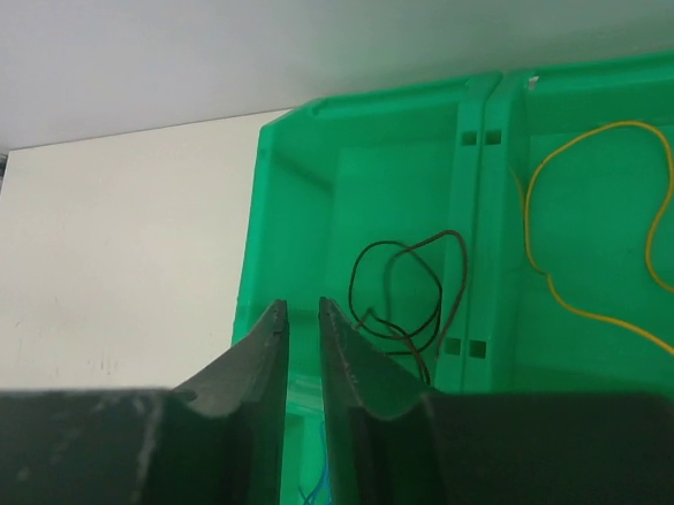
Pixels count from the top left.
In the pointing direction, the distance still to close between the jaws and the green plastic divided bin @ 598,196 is 88 mm.
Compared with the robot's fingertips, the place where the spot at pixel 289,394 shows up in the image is lower.
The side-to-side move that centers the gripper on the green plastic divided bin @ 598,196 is 152 mm to the right.
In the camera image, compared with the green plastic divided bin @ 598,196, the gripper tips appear lower.
